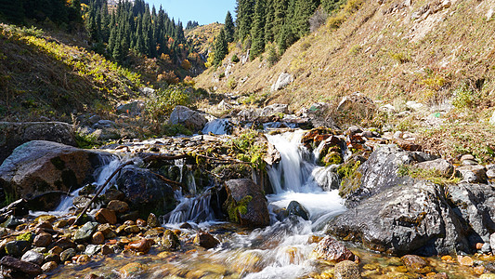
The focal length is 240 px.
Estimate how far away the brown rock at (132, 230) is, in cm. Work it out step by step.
Edges: (124, 229), (140, 229)
Physical span ≈ 29.1 cm
Apparent span = 140 - 124 = 16 px
Depth = focal length * physical span / apparent span = 240 * 29.1 / 16 = 436.5 cm
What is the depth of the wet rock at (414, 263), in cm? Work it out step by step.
Edges: (401, 257), (427, 268)
Physical span ≈ 38.6 cm
Apparent span = sqrt((427 - 401)^2 + (268 - 257)^2) = 28 px
Depth = focal length * physical span / apparent span = 240 * 38.6 / 28 = 330.9 cm
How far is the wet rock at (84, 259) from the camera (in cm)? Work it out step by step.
Edges: (76, 261), (90, 257)
Physical span ≈ 20.8 cm
Apparent span = sqrt((90 - 76)^2 + (261 - 257)^2) = 15 px
Depth = focal length * physical span / apparent span = 240 * 20.8 / 15 = 332.8 cm
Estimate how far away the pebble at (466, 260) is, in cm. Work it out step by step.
Edges: (457, 259), (474, 262)
Physical span ≈ 23.1 cm
Apparent span = sqrt((474 - 457)^2 + (262 - 259)^2) = 17 px
Depth = focal length * physical span / apparent span = 240 * 23.1 / 17 = 326.1 cm
